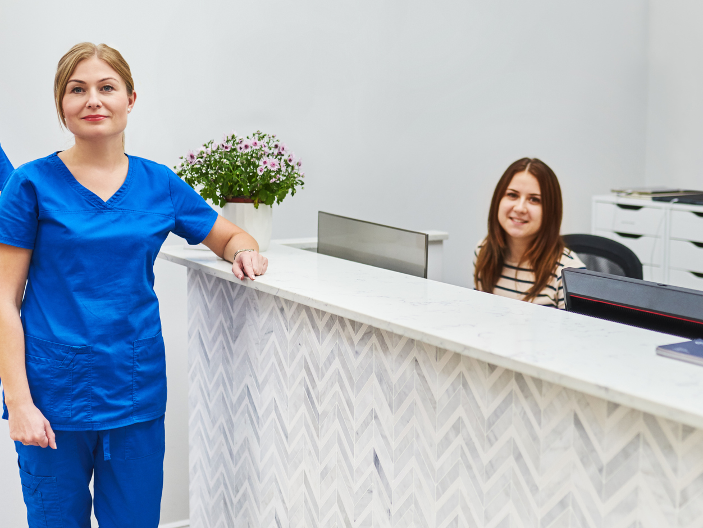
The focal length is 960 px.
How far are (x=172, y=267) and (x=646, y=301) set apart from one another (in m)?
1.77

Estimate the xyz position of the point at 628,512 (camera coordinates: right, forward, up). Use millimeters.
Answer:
(377, 1303, -338)

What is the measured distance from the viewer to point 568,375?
1.23m

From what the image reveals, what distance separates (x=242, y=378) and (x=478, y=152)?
1760 mm

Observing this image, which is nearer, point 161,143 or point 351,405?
point 351,405

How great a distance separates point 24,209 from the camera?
1906 mm

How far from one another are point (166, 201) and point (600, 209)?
97.8 inches

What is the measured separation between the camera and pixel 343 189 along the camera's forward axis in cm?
335

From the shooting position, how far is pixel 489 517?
1.54 meters

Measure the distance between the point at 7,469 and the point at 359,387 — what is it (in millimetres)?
1405

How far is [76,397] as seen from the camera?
195 cm

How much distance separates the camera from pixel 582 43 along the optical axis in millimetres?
3983

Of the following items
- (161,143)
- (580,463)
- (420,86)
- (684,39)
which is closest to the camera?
(580,463)

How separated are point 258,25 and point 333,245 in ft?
3.26

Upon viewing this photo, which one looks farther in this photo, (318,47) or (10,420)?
(318,47)

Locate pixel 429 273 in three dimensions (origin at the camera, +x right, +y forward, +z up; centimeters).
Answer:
(18, 220, -2)

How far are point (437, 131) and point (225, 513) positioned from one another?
5.68 ft

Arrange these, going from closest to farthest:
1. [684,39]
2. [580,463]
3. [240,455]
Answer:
[580,463]
[240,455]
[684,39]

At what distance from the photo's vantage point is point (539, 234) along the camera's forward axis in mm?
2736

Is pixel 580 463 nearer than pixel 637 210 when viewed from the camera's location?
Yes

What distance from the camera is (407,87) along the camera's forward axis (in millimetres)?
3464

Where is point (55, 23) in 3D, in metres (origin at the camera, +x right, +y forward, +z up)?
(-0.82, 2.74, 0.67)

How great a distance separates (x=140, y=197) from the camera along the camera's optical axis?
201 cm
